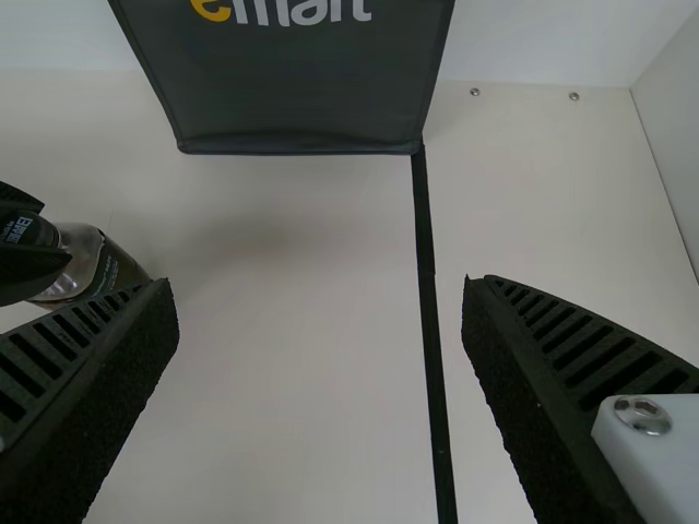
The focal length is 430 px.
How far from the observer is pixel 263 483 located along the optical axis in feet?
1.242

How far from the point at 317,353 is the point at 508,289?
0.343 metres

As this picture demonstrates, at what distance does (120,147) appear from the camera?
52.4cm

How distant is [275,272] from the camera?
0.464 metres

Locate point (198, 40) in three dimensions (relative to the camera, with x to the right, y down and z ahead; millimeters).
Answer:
(-136, -198, 380)

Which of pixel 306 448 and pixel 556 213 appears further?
pixel 556 213

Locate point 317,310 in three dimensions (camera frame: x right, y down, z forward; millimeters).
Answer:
(-34, 51, 448)

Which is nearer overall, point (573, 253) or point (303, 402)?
point (303, 402)

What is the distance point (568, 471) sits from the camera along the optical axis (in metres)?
0.063

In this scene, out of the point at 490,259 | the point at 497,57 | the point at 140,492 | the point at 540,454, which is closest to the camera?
the point at 540,454

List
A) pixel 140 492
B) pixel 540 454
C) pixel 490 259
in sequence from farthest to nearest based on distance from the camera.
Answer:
pixel 490 259, pixel 140 492, pixel 540 454

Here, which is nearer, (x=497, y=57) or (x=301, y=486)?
(x=301, y=486)

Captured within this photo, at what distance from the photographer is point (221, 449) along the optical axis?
0.389 m

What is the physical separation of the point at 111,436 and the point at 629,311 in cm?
51.8

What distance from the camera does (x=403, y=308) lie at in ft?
1.486

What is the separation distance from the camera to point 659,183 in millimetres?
537

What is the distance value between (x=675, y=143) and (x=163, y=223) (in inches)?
24.40

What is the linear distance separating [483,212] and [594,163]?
175 mm

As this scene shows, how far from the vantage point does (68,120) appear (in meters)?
0.539

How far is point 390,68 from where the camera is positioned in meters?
0.415

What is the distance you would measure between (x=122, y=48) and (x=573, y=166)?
23.60 inches

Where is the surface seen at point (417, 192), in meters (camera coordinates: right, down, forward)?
(0.081, -0.083, 0.515)

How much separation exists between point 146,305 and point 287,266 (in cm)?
36.8
